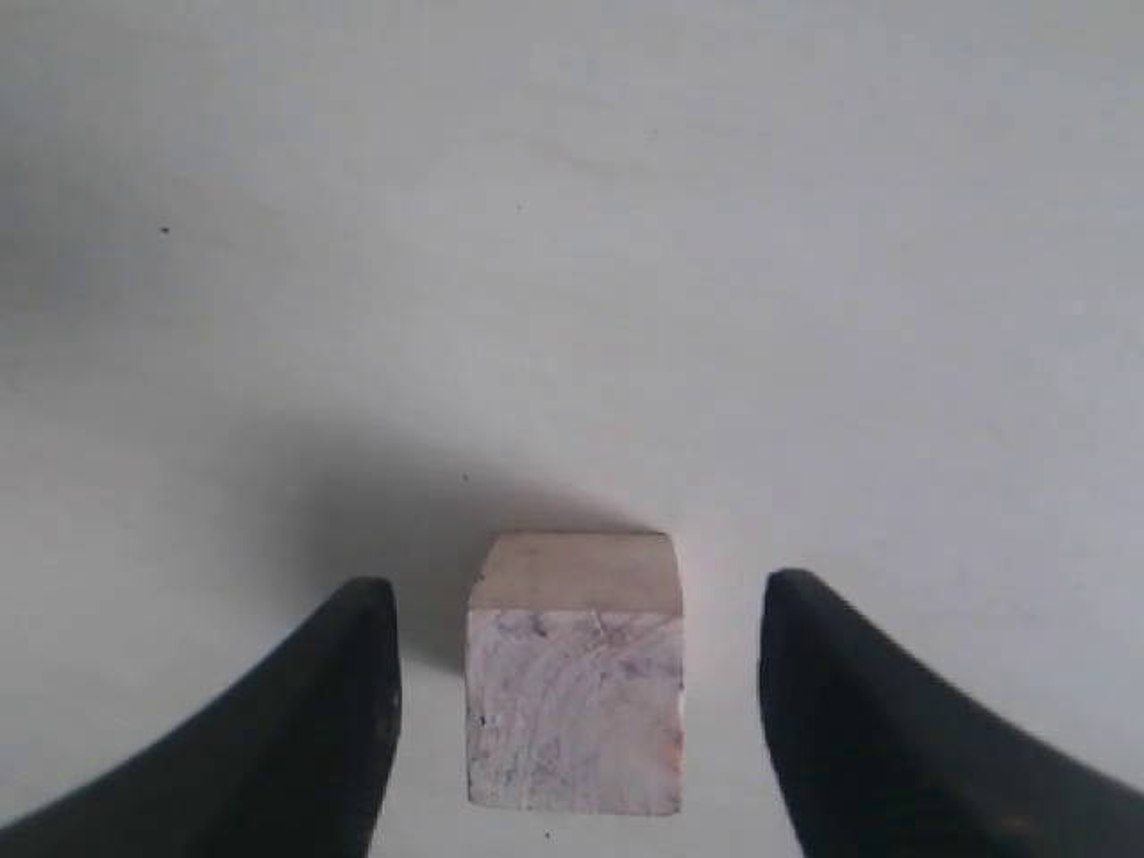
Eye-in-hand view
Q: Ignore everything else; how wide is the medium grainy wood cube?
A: 3.8 centimeters
